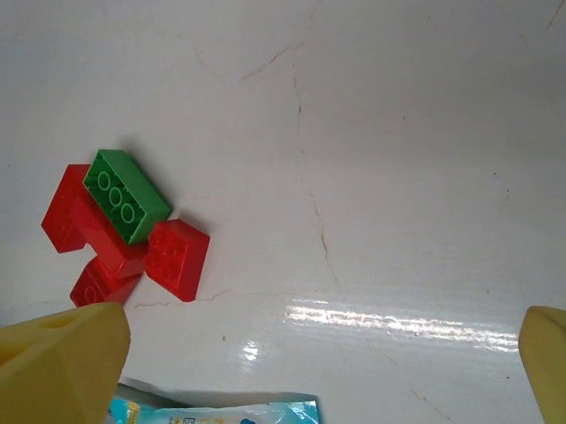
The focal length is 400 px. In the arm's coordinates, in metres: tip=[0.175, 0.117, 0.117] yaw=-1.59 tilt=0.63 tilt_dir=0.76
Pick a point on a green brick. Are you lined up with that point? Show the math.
Green brick: pixel (124, 195)
Spot straight below the gripper: (427, 247)
Gap right in the image ≈ -0.193 m
Gap up in the image ≈ 0.019 m
Image right, in the arm's axes = (cos(yaw), sin(yaw)) = (cos(-1.59), sin(-1.59)) = (-0.019, -1.000)
Image up, in the arm's axes = (-sin(yaw), cos(yaw)) = (1.000, -0.019)
Move = gap right * image right + gap up * image up = -0.193 * (-0.019, -1.000) + 0.019 * (1.000, -0.019) = (0.023, 0.193) m
New position = tip + move = (0.175, 0.117) + (0.023, 0.193) = (0.198, 0.310) m
Length of the move = sqrt(0.023^2 + 0.193^2) = 0.194 m
Lined up (within 0.02 m)? 0.194 >= 0.02, so no
